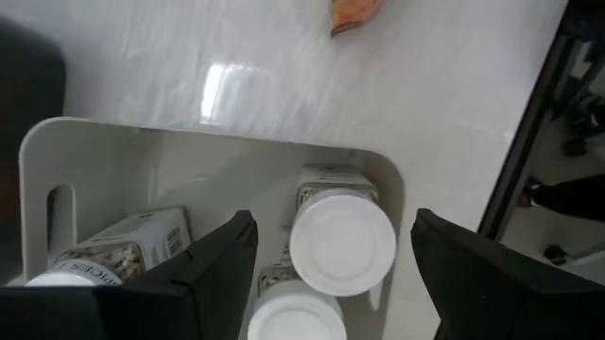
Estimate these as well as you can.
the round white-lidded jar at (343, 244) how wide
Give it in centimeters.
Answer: 4.5 cm
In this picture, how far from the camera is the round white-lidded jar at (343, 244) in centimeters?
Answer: 13.2 cm
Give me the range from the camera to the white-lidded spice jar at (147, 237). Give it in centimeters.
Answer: 18.3 cm
